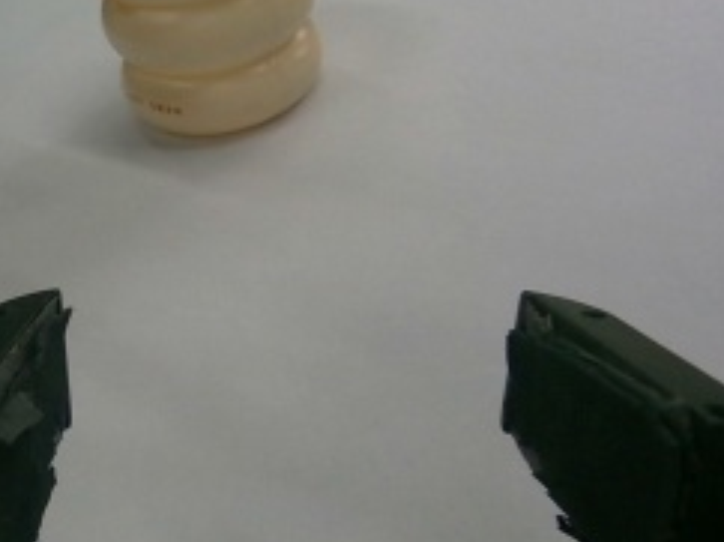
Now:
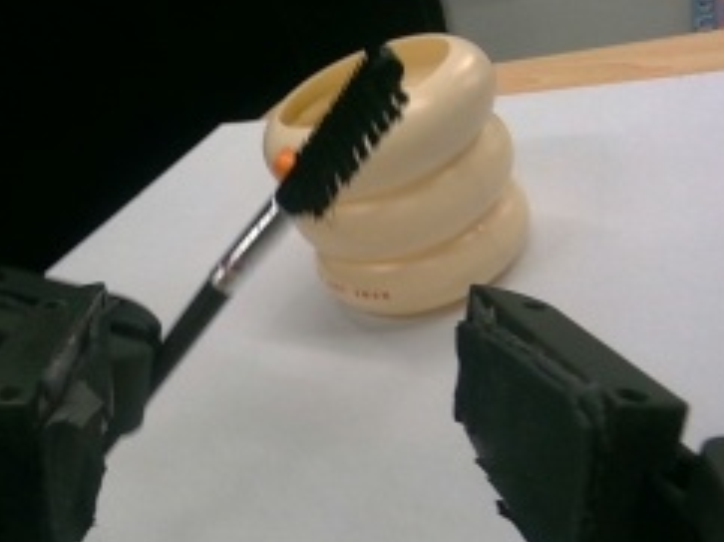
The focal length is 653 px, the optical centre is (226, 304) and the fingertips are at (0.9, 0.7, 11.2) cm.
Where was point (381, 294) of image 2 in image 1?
[174, 109]
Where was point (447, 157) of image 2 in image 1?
out of view
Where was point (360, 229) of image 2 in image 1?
[162, 39]
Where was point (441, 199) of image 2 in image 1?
[239, 22]
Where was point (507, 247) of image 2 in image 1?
[295, 86]
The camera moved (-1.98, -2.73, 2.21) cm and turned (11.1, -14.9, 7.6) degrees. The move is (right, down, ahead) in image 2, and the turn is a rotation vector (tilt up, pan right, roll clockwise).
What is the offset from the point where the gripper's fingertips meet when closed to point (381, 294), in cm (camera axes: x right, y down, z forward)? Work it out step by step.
Same point in image 1: (174, 109)
Lens distortion: small
Without the rotation = (174, 109) rotated by (-11.1, 14.9, -7.6) degrees = (327, 237)
Shift in y = 237 − 294 = -57 px
Pixels from centre = 237 − 304 = -67 px
Depth = (focal length × move down − pixels from centre × move ahead) ÷ shift = (653 × (-2.73) − (-67) × 2.21) ÷ (-57) = (-1782.69 − (-148.07)) ÷ (-57) = -1634.62 ÷ (-57) = 28.7 cm
Right of the camera = (x − centre x) × depth ÷ focal length = (381 − 226) × 28.7 ÷ 653 = 6.8 cm
Down from the camera = (y − centre y) × depth ÷ focal length = (294 − 304) × 28.7 ÷ 653 = -0.4 cm
From the fingertips = (right, down, depth) − fingertips = (6.8, -0.4, 28.7) − (0.9, 0.7, 11.2) = (5.9, -1.1, 17.5) cm
Between the fingers? no
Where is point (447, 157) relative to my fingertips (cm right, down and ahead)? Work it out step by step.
Same point in image 1: out of view, so can't triangulate
Depth by eye ≈ 25.6 cm
Right of the camera = (x − centre x) × depth ÷ focal length = (447 − 226) × 25.6 ÷ 653 = 8.7 cm
Down from the camera = (y − centre y) × depth ÷ focal length = (157 − 304) × 25.6 ÷ 653 = -5.8 cm
From the fingertips = (right, down, depth) − fingertips = (8.7, -5.8, 25.6) − (0.9, 0.7, 11.2) = (7.8, -6.5, 14.4) cm
Between the fingers? no
